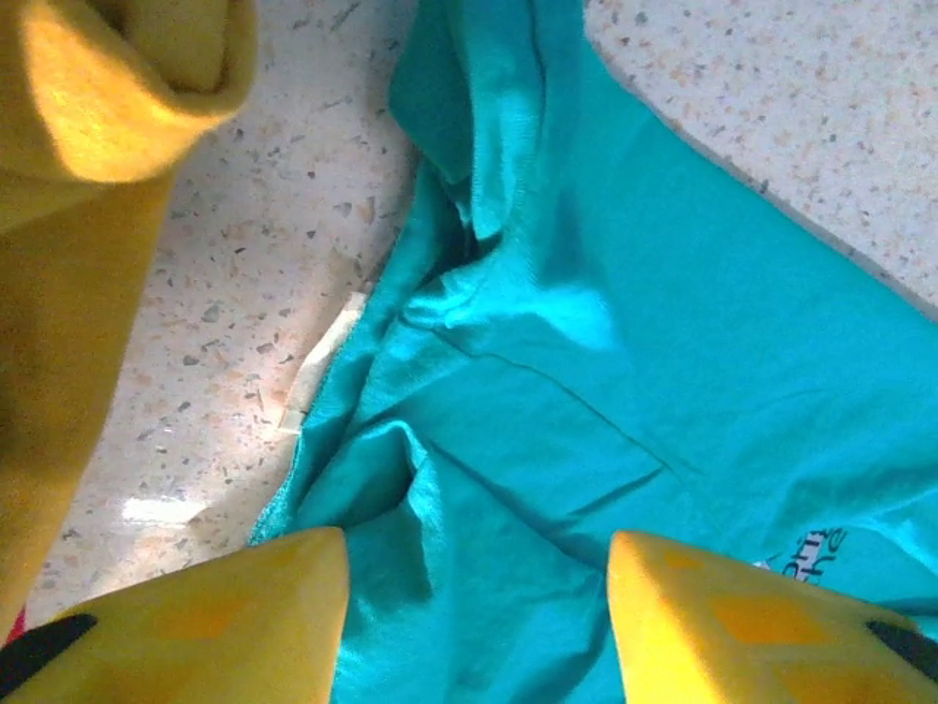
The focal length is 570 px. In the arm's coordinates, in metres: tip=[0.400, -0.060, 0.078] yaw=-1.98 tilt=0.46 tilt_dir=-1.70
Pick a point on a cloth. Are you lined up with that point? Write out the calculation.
Cloth: at (601, 345)
Where the gripper would land: (375, 412)
Error right in the picture ≈ 0.070 m
Error up in the picture ≈ 0.007 m
Picture right, in the arm's axes = (cos(yaw), sin(yaw)) = (cos(-1.98), sin(-1.98)) = (-0.398, -0.917)
Picture up, in the arm's axes = (-sin(yaw), cos(yaw)) = (0.917, -0.398)
Move = error right · picture right + error up · picture up = 0.070 · (-0.398, -0.917) + 0.007 · (0.917, -0.398) = (-0.021, -0.067) m
Target = tip + move = (0.400, -0.060) + (-0.021, -0.067) = (0.379, -0.127) m
Distance to move = √((-0.021)² + (-0.067)²) = 0.070 m
Lined up (within 0.02 m)? 0.070 ≥ 0.02, so no
